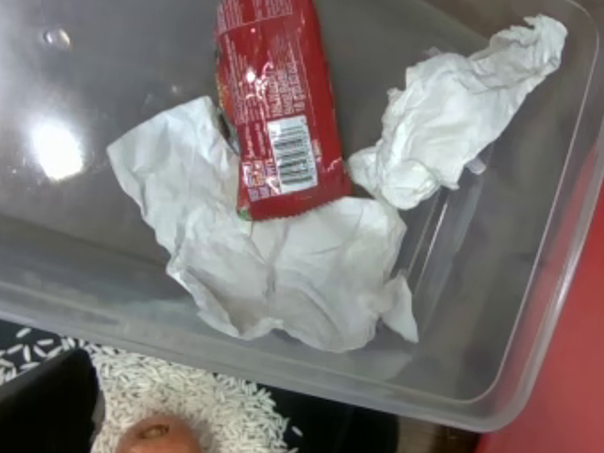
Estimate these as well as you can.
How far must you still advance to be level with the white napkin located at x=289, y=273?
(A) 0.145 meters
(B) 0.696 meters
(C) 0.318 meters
(A) 0.145 meters
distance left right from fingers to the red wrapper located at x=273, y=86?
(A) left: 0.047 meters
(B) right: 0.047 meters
(A) left: 0.047 meters
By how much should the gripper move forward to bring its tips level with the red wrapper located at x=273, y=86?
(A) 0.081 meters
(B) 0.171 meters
(B) 0.171 meters
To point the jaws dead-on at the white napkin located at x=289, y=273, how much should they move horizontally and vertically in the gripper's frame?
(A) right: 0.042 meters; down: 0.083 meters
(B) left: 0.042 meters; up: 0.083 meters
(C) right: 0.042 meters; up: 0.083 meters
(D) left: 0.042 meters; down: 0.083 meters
(D) left: 0.042 meters; down: 0.083 meters
